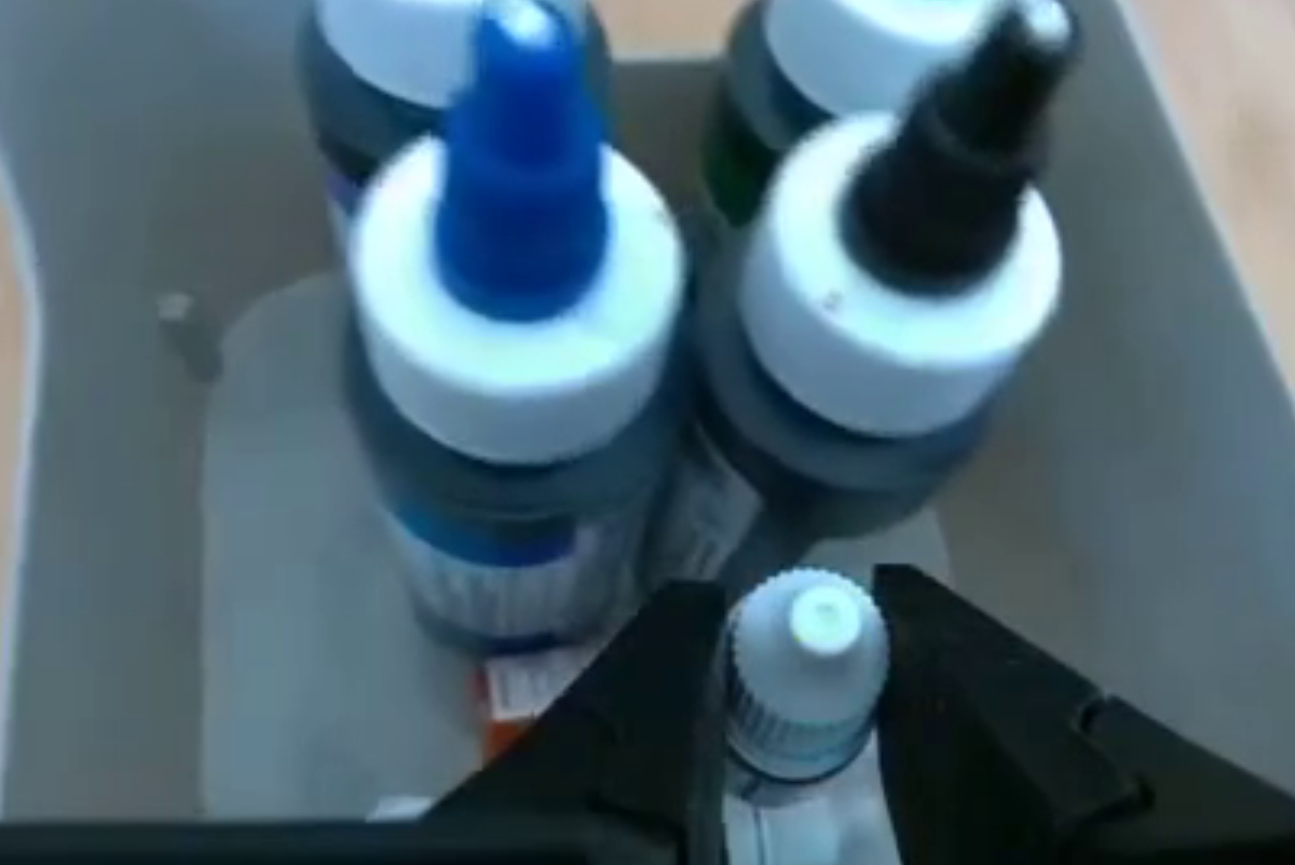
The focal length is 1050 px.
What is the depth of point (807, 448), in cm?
10.4
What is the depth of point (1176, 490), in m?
0.136
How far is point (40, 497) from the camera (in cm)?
11.3
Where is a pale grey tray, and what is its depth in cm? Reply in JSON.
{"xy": [231, 685], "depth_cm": 16.0}
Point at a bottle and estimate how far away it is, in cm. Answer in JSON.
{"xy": [878, 296], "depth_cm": 9.1}
